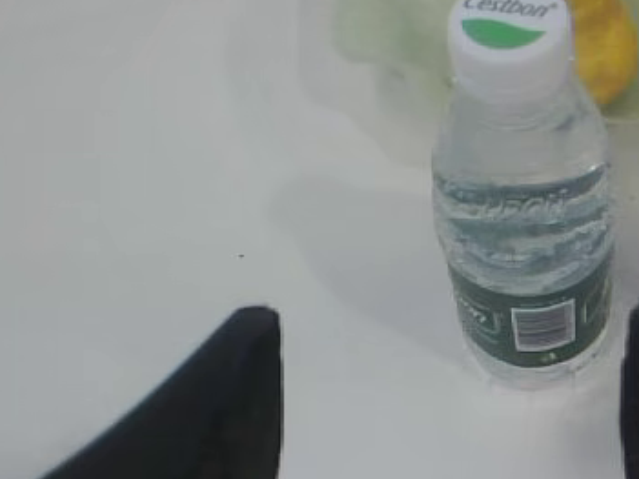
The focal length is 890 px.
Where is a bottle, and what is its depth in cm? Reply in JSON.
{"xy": [519, 153], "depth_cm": 24.6}
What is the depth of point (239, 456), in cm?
9.7
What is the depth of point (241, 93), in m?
0.472
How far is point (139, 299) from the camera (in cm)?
40.1
